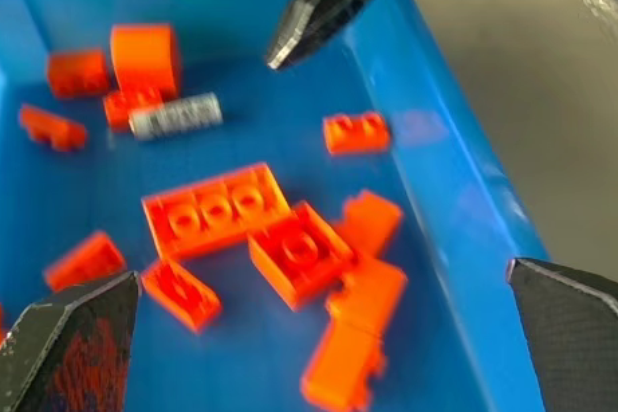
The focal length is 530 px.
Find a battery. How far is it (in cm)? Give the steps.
Position in the image: (176, 116)
Edge pixels: (130, 126), (220, 107)
Span in the image = sqrt((220 - 130)^2 + (126 - 107)^2) = 92 px
Actual span ≈ 4.6 cm
Depth = focal length * actual span / span in the image = 530 * 4.6 / 92 = 26.5 cm
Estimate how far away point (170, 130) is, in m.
0.272
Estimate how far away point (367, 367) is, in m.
0.192
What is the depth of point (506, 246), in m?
0.177
